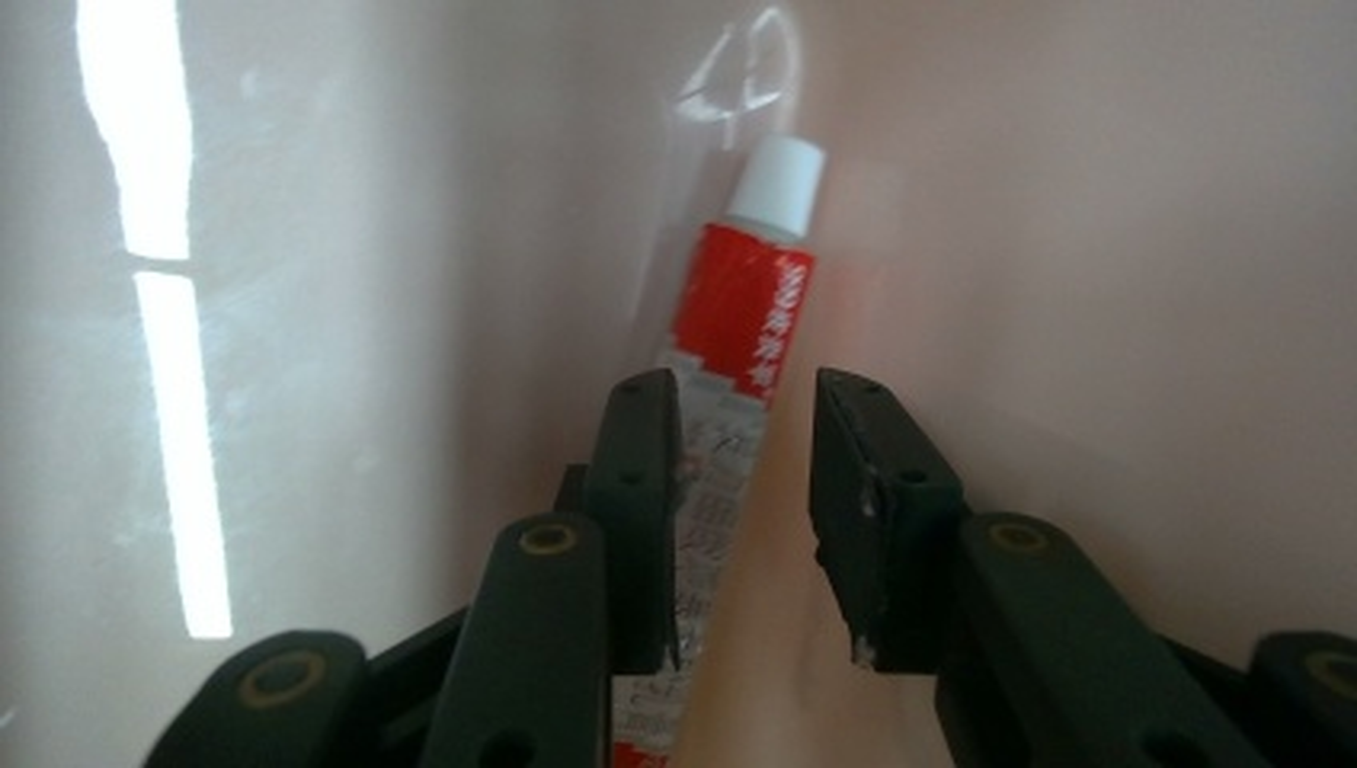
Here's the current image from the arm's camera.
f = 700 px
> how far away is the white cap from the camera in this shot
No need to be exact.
12cm.
